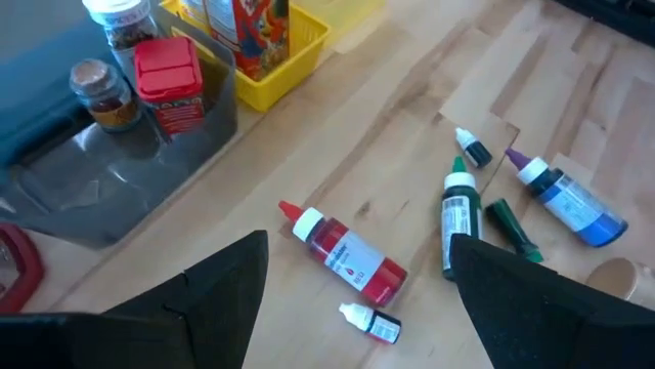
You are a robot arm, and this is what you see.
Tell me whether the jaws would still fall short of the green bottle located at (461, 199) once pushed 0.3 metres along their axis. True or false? False
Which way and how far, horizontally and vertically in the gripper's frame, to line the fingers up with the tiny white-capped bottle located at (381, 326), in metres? Right by 0.027 metres, down by 0.126 metres
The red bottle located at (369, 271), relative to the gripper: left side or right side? Right
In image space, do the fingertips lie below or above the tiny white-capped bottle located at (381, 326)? Above
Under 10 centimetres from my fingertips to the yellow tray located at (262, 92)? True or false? False
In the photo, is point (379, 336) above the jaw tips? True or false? False
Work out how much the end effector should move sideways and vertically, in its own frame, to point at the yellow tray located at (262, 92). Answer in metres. Left by 0.076 metres, up by 0.032 metres
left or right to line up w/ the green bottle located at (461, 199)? Right
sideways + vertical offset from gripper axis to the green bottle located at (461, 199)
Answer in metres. Right by 0.103 metres, down by 0.053 metres
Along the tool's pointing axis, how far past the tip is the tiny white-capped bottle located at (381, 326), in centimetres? 10.1 centimetres
